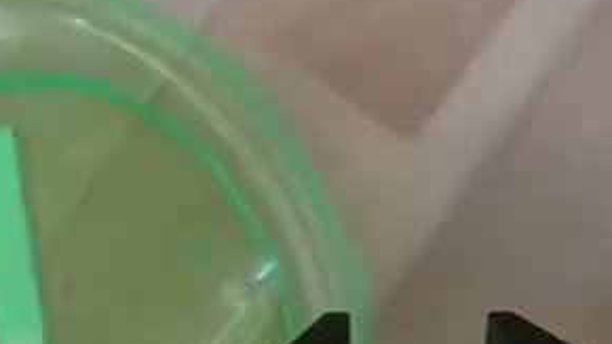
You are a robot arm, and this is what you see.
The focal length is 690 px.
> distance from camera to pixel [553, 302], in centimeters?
Depth: 11.2 cm.
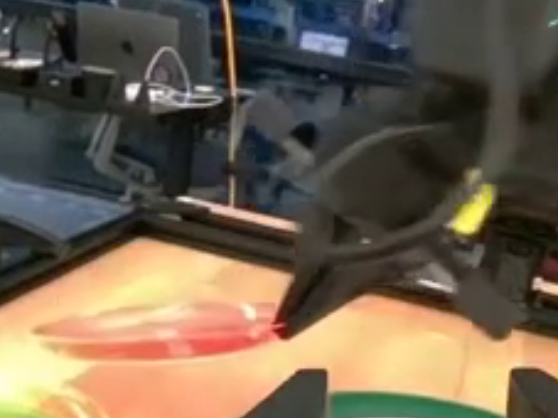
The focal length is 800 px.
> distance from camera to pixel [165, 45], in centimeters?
Depth: 216.3 cm.
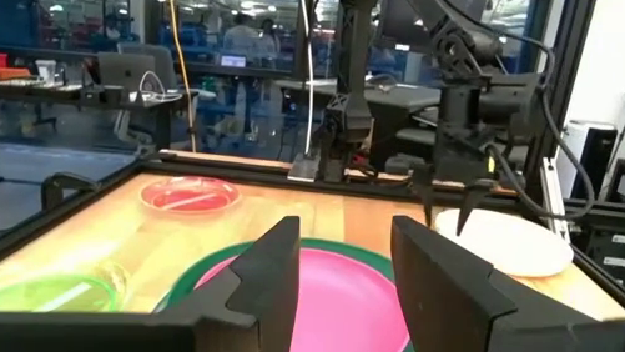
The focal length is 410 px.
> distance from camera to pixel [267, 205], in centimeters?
Depth: 63.7 cm.
